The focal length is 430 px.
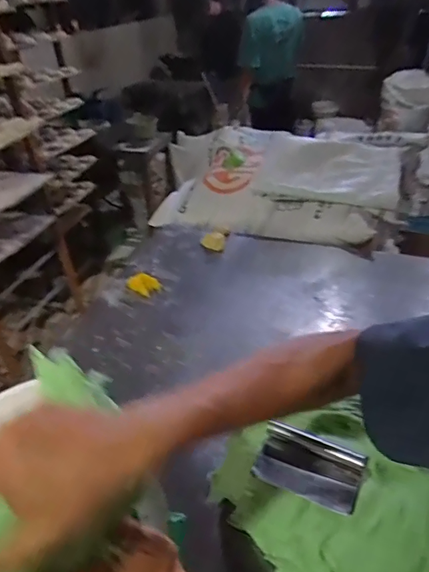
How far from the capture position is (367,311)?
1.118 metres

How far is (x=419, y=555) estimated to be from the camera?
1.906 feet

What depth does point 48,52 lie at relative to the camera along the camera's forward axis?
184.2 cm

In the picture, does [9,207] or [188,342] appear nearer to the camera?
[188,342]

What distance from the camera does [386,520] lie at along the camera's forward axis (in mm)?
594

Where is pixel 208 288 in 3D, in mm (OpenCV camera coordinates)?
(-18, 6, 1209)

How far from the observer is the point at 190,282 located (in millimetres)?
1233

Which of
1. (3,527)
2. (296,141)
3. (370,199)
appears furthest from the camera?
(296,141)

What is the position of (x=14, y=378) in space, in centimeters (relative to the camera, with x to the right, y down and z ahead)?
(-88.6, 40.8, 190.3)

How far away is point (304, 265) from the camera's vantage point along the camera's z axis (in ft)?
4.194

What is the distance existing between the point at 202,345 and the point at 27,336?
1490 millimetres

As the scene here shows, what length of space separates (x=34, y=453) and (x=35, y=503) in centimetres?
3.1

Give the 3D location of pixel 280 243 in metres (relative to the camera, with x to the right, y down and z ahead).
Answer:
(0.211, -0.136, 1.393)

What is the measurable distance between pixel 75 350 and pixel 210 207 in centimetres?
71.9

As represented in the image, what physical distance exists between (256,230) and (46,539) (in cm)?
130.4

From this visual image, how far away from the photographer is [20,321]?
94.66 inches

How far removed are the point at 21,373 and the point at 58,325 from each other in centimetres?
37.1

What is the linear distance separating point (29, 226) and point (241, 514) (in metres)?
1.476

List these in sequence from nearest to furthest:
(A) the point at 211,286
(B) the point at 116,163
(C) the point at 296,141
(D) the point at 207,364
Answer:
(D) the point at 207,364, (A) the point at 211,286, (C) the point at 296,141, (B) the point at 116,163

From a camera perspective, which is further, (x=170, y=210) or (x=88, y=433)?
(x=170, y=210)

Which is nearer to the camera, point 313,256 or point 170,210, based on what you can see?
point 313,256

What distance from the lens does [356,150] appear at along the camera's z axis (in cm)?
166.3

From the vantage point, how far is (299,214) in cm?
149.6
